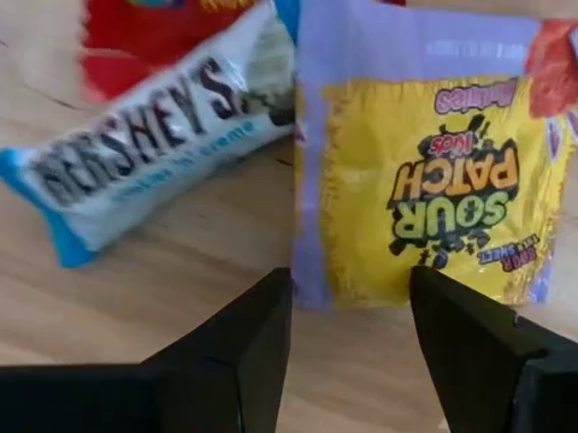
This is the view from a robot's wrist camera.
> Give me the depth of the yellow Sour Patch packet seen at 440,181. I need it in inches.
3.7
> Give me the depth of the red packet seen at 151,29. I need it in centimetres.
9.2
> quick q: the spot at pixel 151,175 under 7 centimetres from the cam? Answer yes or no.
no
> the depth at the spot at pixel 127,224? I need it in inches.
4.0
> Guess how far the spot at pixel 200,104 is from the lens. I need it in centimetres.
8.8
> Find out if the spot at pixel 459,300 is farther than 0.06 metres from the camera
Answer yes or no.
yes
